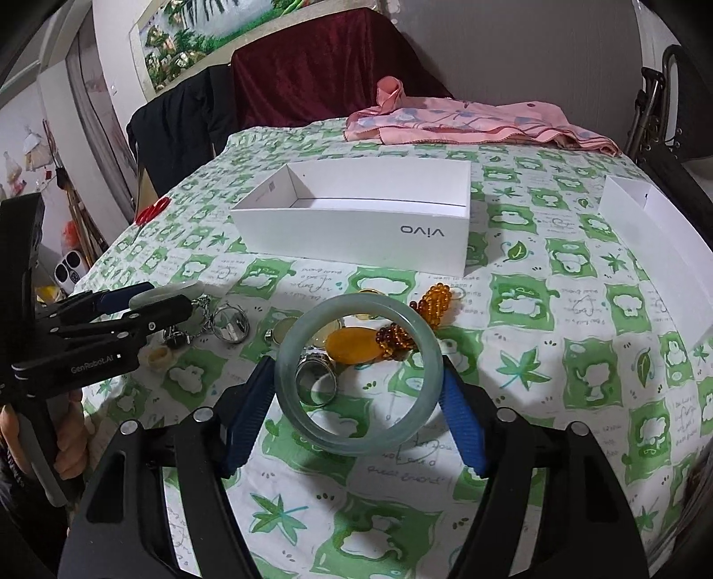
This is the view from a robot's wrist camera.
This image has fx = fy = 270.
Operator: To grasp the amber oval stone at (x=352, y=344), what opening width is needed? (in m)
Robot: 0.027 meters
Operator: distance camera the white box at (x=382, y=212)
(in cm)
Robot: Somewhere near 15.5 centimeters.
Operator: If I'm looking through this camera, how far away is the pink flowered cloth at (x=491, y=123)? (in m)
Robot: Close to 0.341 meters.
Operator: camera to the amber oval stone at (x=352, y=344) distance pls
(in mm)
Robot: Roughly 141 millimeters from the viewpoint.
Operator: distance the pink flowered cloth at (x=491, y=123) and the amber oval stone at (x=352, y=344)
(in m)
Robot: roughly 0.424 meters
